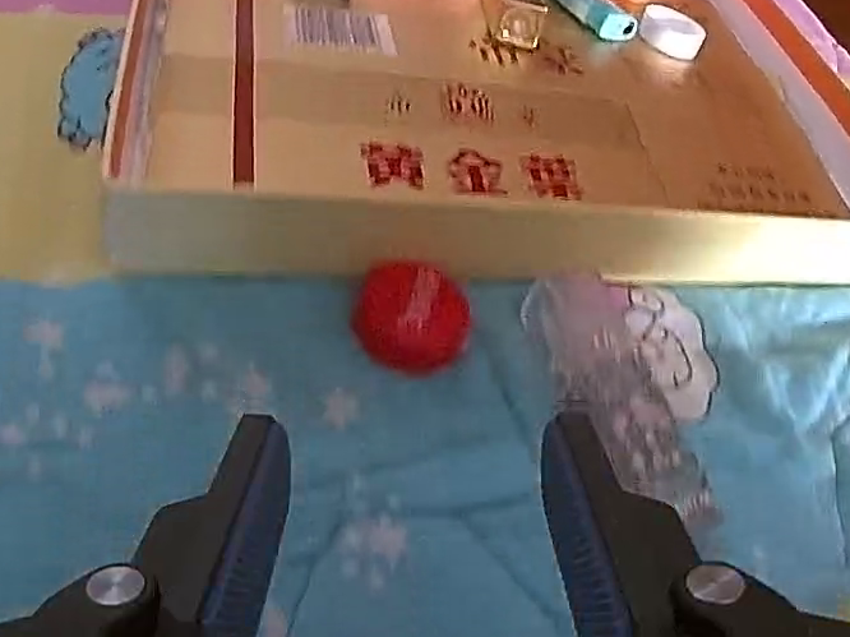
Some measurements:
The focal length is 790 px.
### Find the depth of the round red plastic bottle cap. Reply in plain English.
From the viewpoint of this photo, the round red plastic bottle cap is 7.7 inches away.

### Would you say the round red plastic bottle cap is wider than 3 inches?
no

